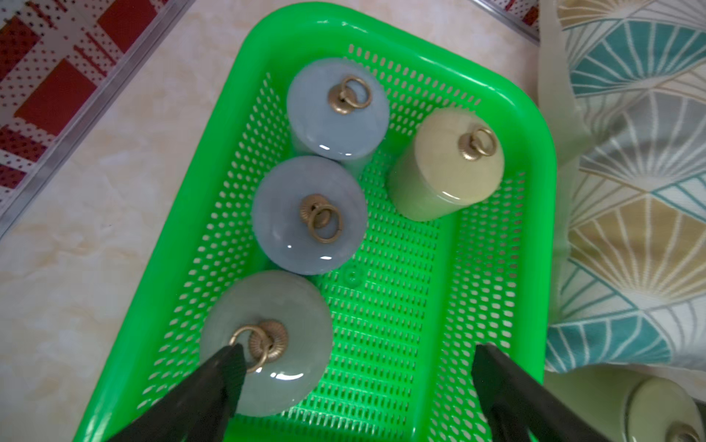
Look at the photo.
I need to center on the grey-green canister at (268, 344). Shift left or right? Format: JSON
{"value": "left"}

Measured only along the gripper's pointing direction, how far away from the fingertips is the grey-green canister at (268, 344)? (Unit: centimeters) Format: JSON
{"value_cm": 3.2}

